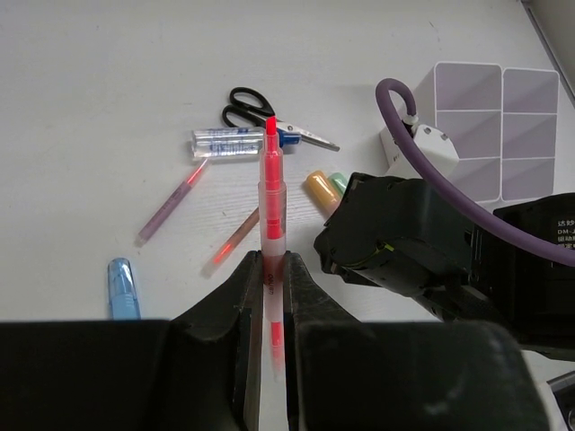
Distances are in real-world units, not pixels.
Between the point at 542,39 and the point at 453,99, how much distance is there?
444 millimetres

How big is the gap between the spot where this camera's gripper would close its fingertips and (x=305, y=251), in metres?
0.263

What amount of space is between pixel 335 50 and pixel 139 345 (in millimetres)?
566

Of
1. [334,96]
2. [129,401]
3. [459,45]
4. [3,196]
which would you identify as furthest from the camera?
[459,45]

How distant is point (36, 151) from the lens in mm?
361

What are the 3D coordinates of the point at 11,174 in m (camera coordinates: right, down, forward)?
(-0.279, -0.046, 0.348)

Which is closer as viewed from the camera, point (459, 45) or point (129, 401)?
point (129, 401)

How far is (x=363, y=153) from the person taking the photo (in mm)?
479

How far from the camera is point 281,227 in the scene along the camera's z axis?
133 mm

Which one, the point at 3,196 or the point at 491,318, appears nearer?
the point at 491,318

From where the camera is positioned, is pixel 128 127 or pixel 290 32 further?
pixel 290 32

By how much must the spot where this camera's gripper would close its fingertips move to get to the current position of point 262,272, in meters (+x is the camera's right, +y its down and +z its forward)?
(-0.004, 0.003, -0.022)

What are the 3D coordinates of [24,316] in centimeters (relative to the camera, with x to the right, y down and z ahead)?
(-24.0, 8.7, 31.4)

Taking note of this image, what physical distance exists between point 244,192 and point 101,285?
177 millimetres

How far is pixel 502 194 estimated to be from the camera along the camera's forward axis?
511 mm

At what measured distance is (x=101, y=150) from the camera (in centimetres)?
38.0

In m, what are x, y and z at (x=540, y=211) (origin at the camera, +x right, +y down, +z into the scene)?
(0.138, -0.005, 0.192)

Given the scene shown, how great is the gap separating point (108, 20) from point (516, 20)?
2.418 ft

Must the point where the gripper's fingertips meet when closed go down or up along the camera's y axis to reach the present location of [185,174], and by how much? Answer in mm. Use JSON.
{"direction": "up", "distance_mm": 68}

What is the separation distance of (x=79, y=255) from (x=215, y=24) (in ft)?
1.142

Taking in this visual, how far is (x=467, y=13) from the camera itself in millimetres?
651

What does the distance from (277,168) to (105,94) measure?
0.372 meters

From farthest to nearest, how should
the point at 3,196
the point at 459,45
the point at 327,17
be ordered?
the point at 459,45 > the point at 327,17 > the point at 3,196

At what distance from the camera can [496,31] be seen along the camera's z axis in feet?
2.160

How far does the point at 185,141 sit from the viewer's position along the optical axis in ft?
1.348

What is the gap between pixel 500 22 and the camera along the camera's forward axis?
672mm

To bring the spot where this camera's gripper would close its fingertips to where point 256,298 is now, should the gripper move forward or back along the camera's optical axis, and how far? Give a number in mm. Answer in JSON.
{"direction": "back", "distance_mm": 56}
